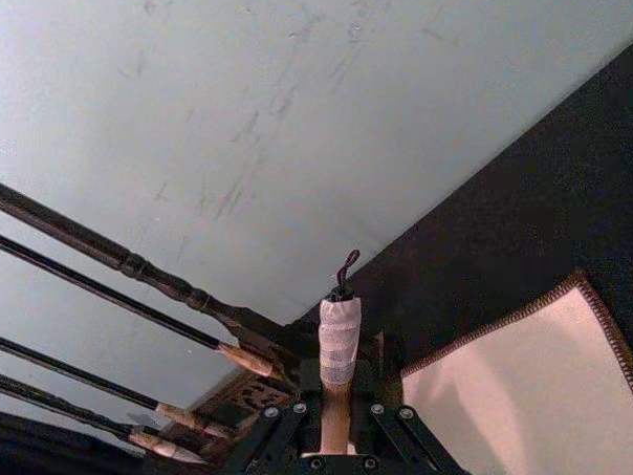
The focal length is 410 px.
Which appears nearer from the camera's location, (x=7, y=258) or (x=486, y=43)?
(x=486, y=43)

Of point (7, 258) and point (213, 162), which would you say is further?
point (7, 258)

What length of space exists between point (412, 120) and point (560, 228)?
0.144 m

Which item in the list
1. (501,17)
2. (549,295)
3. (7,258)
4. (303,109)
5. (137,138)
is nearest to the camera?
(549,295)

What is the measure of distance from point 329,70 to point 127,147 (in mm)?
203

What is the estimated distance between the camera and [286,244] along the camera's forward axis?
0.450 metres

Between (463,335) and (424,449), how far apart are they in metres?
0.160

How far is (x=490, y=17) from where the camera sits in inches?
11.04

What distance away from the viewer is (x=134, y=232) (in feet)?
1.519

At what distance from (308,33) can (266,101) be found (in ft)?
0.211

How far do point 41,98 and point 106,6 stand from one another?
11.4 centimetres

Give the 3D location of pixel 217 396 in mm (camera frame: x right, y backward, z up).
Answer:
(-77, -321, -125)

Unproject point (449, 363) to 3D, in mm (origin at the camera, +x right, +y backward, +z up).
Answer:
(87, -269, -82)

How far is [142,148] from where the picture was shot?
0.384 metres

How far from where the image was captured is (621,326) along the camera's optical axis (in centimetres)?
19.2

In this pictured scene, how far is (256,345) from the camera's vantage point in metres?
0.254

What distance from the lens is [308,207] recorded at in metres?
0.411

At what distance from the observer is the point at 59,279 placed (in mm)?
542

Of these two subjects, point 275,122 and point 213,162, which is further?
point 213,162

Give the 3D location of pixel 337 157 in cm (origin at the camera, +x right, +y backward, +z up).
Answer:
(1.9, -36.9, 7.1)

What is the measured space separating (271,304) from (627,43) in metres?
0.423

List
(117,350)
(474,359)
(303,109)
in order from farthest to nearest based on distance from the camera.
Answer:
(117,350) > (303,109) > (474,359)

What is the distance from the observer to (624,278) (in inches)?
8.00
